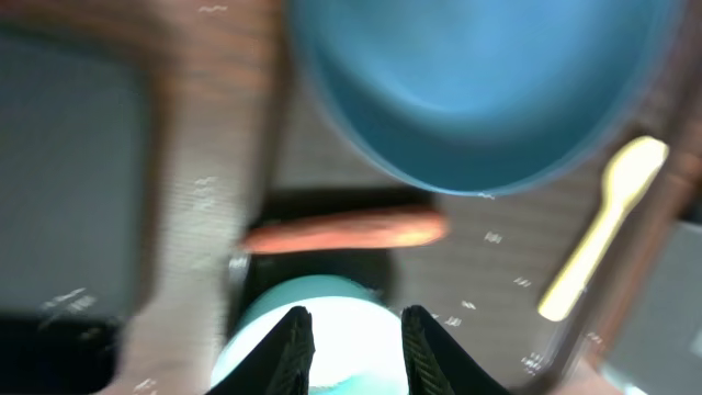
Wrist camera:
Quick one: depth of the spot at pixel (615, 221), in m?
about 0.284 m
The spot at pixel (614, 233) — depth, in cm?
about 28.9 cm
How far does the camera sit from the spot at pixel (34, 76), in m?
about 0.174 m
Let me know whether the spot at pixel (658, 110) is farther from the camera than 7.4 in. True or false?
true
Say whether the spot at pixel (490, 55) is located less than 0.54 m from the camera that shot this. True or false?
true
